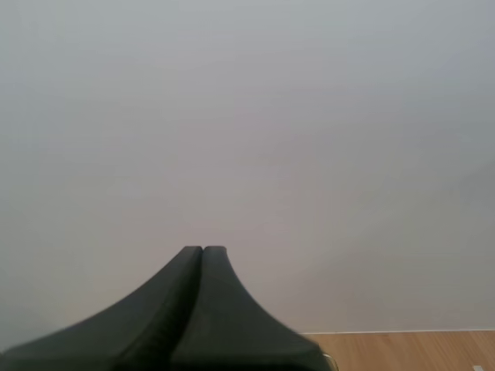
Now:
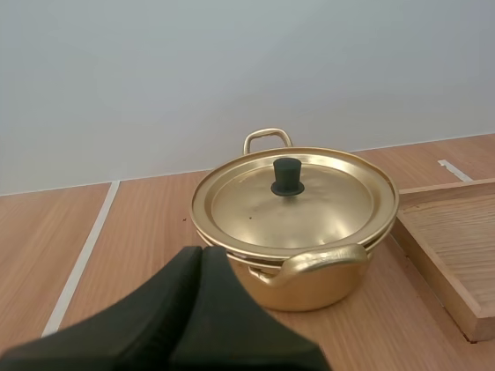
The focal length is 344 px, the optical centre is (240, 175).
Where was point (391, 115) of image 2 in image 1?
[431, 309]
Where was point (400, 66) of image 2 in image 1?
[443, 276]
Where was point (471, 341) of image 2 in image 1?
out of view
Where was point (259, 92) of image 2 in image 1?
[311, 287]
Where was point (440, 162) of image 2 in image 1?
[476, 369]
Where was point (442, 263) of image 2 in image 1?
out of view
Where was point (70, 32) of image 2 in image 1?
[158, 239]
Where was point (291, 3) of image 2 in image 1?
[347, 231]
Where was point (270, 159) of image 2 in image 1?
out of view
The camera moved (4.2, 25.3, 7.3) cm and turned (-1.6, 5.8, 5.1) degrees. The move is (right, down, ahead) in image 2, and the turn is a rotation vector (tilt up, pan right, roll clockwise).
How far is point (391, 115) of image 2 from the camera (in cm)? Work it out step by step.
Same point in image 1: (431, 309)
Lens distortion: small
Without the rotation = (431, 309) rotated by (1.6, -5.8, -5.1) degrees = (396, 277)
Disparity in y = 277 - 115 = 162 px
Pixels from centre = 277 - 175 = 102 px
Depth = (focal length * move down - pixels from centre * move ahead) / disparity = (344 * 25.3 - 102 * 7.3) / 162 = (8703.2 - 744.6) / 162 = 7958.6 / 162 = 49.1 cm
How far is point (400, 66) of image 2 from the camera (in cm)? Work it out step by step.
Same point in image 1: (443, 276)
Lens distortion: small
Without the rotation = (443, 276) rotated by (1.6, -5.8, -5.1) degrees = (405, 245)
Disparity in y = 245 - 66 = 179 px
Pixels from centre = 245 - 175 = 70 px
Depth = (focal length * move down - pixels from centre * move ahead) / disparity = (344 * 25.3 - 70 * 7.3) / 179 = (8703.2 - 511) / 179 = 8192.2 / 179 = 45.8 cm
